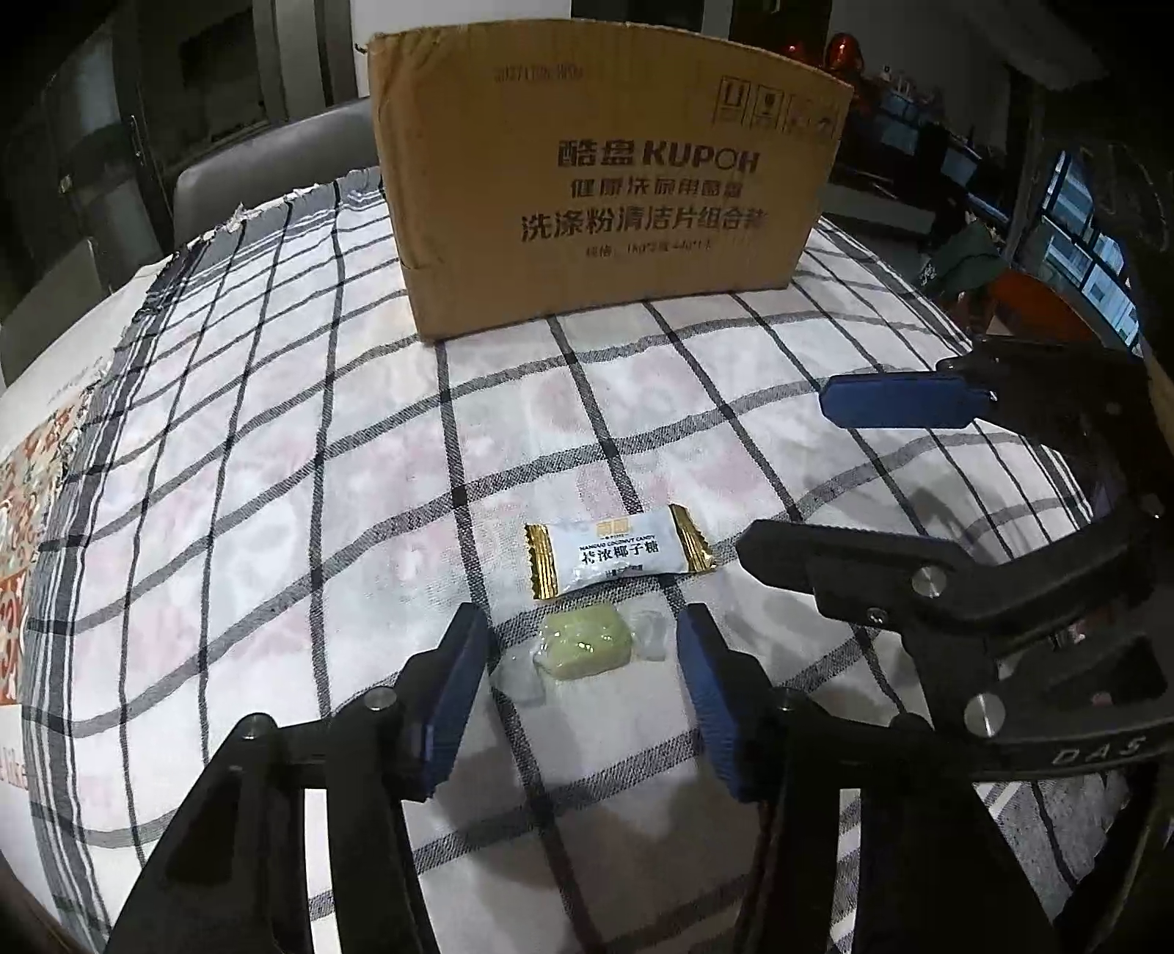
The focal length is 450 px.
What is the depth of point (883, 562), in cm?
7.3
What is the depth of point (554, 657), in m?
0.124
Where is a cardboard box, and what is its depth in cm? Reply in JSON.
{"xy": [560, 164], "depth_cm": 14.6}
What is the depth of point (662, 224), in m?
0.189
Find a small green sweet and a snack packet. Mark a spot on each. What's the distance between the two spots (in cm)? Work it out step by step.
Small green sweet: pixel (588, 641), depth: about 12.6 cm
Snack packet: pixel (572, 555), depth: about 14.2 cm
Difference in the image plane: about 2.4 cm
Depth difference = 14.2 - 12.6 = 1.6 cm
Total distance = sqrt(difference in the image plane^2 + depth difference^2) = sqrt(2.4^2 + 1.6^2) = 2.9 cm
